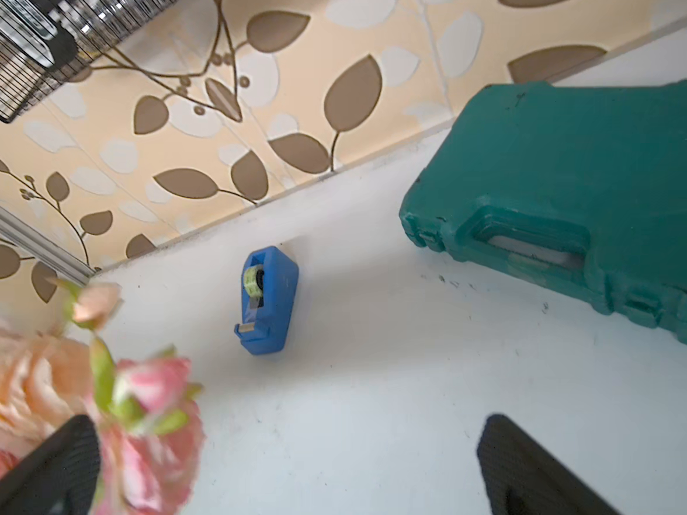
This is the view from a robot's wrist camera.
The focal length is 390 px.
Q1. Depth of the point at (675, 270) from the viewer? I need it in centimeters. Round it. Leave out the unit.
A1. 28

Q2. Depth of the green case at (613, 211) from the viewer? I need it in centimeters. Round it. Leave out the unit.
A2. 32

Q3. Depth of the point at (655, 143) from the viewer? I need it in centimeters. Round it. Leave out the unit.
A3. 33

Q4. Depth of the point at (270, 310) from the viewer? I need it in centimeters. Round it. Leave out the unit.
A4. 46

